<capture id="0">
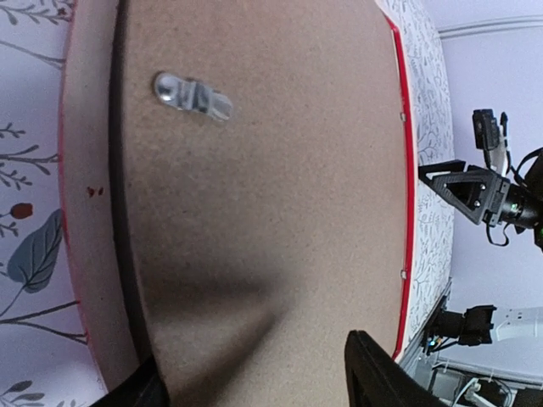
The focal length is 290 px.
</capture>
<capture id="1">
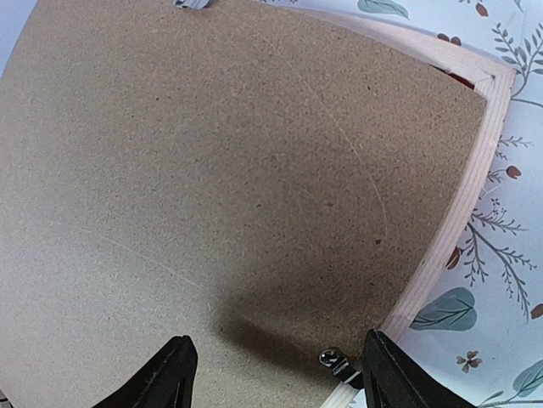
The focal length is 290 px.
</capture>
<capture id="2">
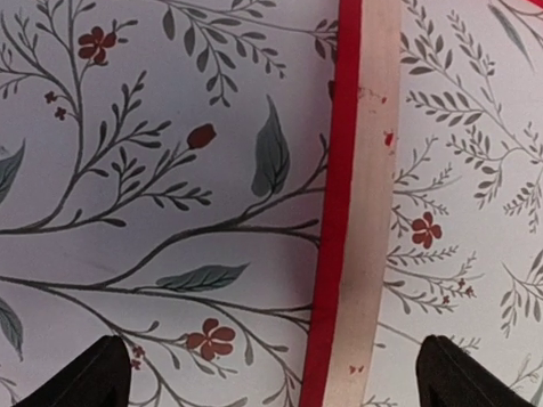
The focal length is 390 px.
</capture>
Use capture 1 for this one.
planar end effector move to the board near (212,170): left 0.02 m, then up 0.05 m
